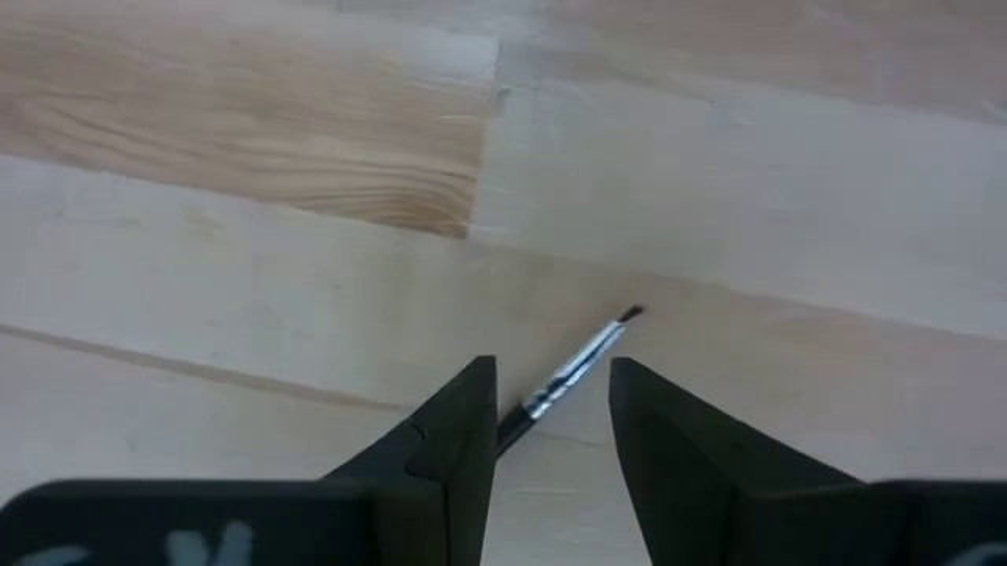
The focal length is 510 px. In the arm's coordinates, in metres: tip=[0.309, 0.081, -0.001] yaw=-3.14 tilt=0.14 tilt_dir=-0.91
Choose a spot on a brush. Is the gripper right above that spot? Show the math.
Brush: pixel (570, 378)
Where the gripper would land: (554, 350)
Error right in the image ≈ 0.004 m
Error up in the image ≈ -0.006 m
Image right, in the arm's axes = (cos(yaw), sin(yaw)) = (cos(-3.14), sin(-3.14)) = (-1.000, -0.002)
Image up, in the arm's axes = (-sin(yaw), cos(yaw)) = (0.002, -1.000)
Move = error right · image right + error up · image up = 0.004 · (-1.000, -0.002) + (-0.006) · (0.002, -1.000) = (-0.004, 0.006) m
New position = tip + move = (0.309, 0.081) + (-0.004, 0.006) = (0.305, 0.087) m
Distance to move = √((-0.004)² + 0.006²) = 0.007 m
Lined up (within 0.02 m)? 0.007 < 0.02, so yes
